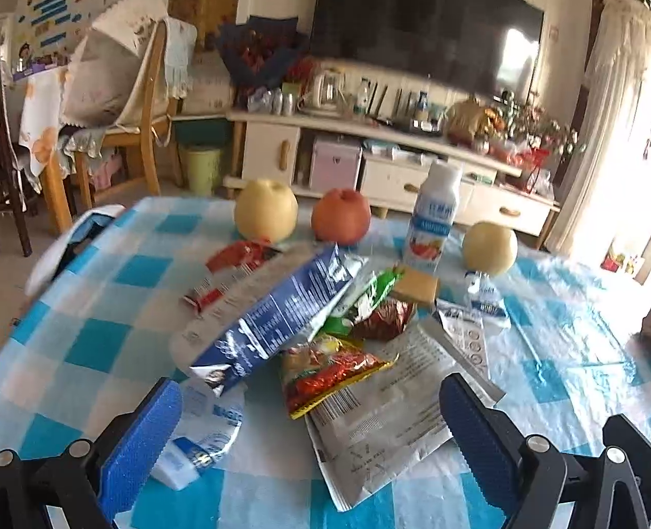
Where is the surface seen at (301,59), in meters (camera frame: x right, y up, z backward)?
(-0.108, 1.013, -1.330)

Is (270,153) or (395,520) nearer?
(395,520)

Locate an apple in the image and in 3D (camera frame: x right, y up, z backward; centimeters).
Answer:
[342, 216], at (2.0, 5.9, -38.3)

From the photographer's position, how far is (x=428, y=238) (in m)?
0.38

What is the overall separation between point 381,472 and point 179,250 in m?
0.32

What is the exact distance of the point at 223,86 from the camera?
1.31m

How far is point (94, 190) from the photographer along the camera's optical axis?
1339mm

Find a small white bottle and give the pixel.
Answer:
[204, 434]

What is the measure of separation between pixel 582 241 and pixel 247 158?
1870 mm

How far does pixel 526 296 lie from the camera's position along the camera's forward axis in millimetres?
388

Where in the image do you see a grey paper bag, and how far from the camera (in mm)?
[384,414], 193 mm

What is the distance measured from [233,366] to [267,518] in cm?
9.9

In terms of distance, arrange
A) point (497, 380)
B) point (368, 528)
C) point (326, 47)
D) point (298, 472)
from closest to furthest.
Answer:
point (368, 528), point (298, 472), point (497, 380), point (326, 47)

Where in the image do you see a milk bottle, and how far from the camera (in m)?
[436, 222], 0.363 m

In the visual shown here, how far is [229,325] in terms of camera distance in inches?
7.04

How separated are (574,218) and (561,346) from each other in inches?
61.50

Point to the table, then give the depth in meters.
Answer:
(260, 527), 0.137 meters

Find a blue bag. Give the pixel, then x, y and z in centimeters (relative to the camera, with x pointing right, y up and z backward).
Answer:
[271, 321], at (-3.4, -3.5, -19.6)

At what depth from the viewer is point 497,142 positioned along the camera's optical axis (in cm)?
136.6

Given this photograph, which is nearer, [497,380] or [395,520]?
[395,520]

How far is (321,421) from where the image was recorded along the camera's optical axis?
190mm

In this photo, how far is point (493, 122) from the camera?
1.41 m

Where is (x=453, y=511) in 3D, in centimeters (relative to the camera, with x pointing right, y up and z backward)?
(9.0, -16.5, -15.5)
